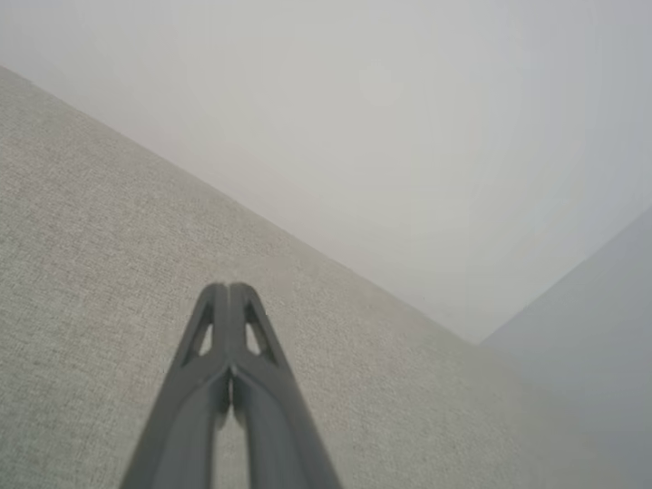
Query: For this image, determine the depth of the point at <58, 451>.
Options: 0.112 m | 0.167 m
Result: 0.167 m
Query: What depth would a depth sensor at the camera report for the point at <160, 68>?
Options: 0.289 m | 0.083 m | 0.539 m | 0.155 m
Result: 0.539 m
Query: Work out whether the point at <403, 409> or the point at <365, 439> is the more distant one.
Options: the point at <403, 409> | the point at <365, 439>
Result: the point at <403, 409>
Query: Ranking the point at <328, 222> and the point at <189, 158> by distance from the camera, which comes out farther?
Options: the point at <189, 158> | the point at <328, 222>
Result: the point at <328, 222>
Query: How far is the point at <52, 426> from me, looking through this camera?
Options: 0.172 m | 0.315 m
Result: 0.172 m
